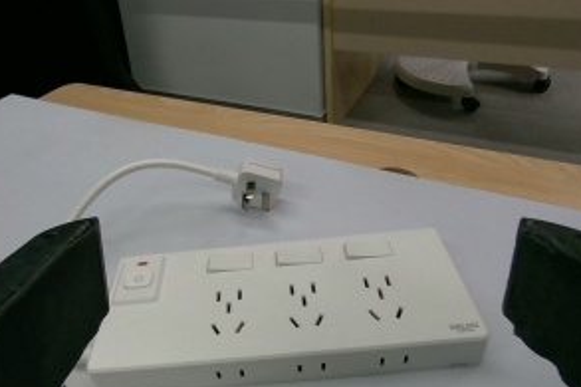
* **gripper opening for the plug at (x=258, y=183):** 0.036 meters
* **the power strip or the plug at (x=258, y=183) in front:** The power strip
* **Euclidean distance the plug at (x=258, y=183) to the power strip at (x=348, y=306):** 0.131 meters
